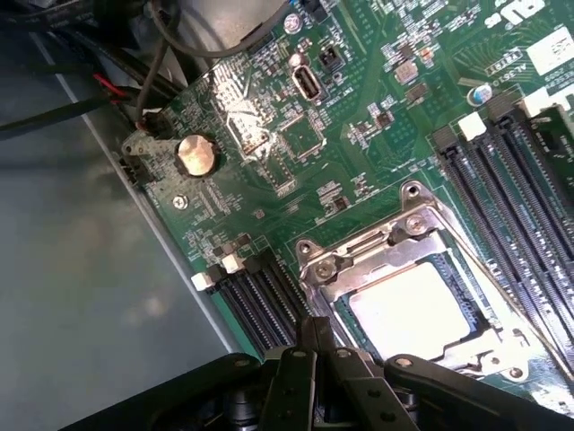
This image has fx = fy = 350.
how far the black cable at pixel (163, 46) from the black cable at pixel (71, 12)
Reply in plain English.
Measured in 3D, the distance from the black cable at pixel (163, 46) to the black cable at pixel (71, 12) is 3.4 centimetres.

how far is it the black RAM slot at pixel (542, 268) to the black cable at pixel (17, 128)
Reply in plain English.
From the black RAM slot at pixel (542, 268) to the black cable at pixel (17, 128) it is 21.2 centimetres.

